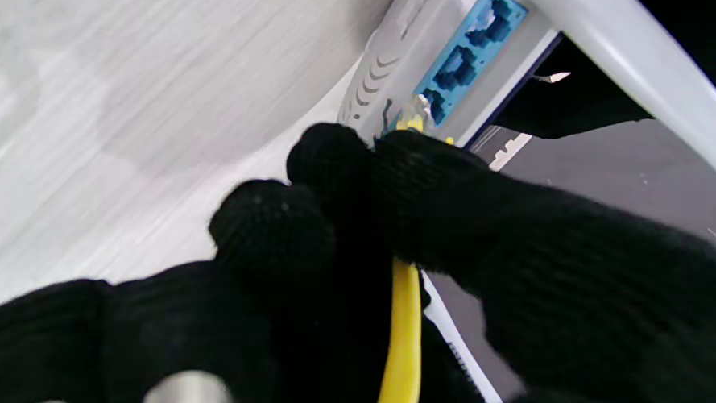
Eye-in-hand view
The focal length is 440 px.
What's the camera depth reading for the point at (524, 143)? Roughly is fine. 54 centimeters
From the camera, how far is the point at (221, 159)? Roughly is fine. 20 centimeters
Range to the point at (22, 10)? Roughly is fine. 9 centimeters
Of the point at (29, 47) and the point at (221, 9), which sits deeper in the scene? the point at (221, 9)
